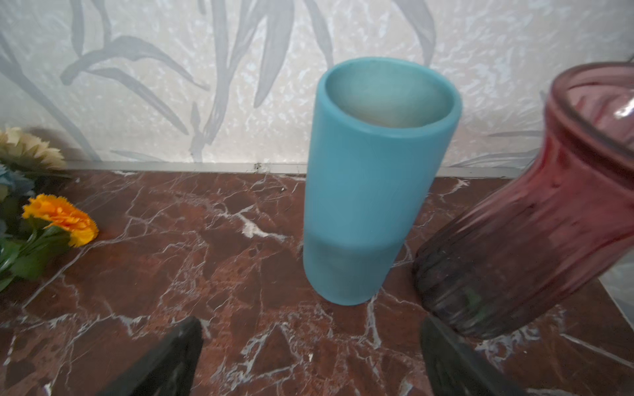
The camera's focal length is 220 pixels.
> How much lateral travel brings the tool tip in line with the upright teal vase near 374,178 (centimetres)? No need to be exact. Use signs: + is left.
-4
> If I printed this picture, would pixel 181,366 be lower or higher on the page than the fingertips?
lower
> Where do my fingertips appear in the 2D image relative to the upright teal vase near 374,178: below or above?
below
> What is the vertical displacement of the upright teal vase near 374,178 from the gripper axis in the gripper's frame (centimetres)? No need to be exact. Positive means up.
4
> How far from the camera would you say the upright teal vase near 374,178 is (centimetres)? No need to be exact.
12
